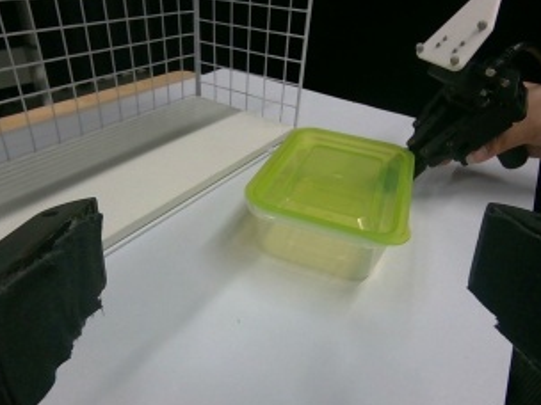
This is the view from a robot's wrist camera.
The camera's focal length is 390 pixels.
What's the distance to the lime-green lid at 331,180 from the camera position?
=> 37.5 centimetres
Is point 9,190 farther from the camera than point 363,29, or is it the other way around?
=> point 363,29
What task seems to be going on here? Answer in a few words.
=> Handling a food container
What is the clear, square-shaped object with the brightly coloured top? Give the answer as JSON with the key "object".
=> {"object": "plastic food container"}
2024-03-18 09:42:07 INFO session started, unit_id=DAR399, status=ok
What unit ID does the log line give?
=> The unit ID in the log line is DAR399.
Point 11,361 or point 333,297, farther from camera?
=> point 333,297
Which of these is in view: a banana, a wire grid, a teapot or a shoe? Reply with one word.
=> Grid
